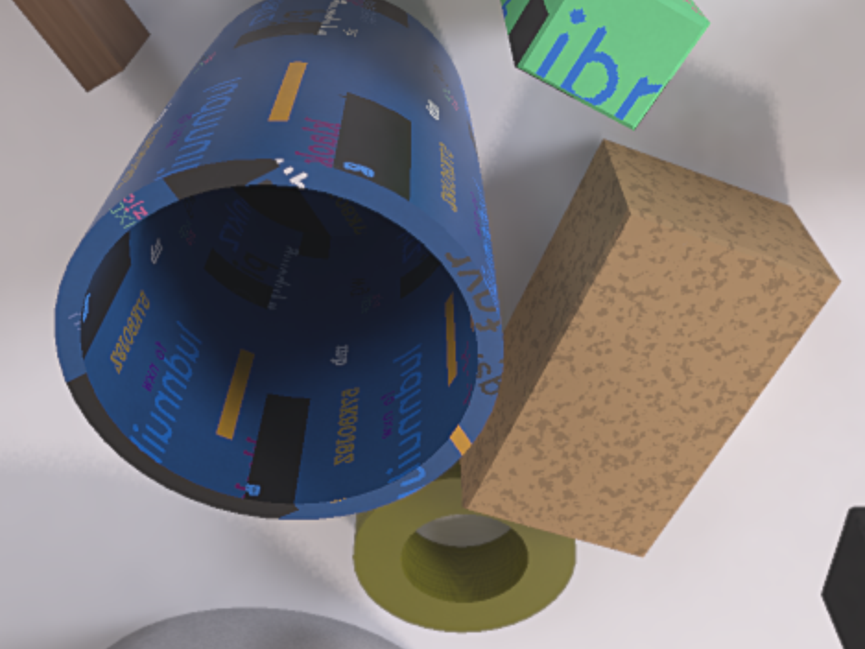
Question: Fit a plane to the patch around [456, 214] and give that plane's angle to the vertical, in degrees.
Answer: ~0°

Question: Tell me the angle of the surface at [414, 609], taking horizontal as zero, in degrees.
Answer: ~0°

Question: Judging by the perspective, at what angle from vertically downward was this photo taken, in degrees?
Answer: ~35°

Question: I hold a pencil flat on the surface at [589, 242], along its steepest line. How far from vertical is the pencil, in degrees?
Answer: ~0°

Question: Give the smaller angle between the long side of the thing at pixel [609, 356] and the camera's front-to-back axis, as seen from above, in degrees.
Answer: ~21°

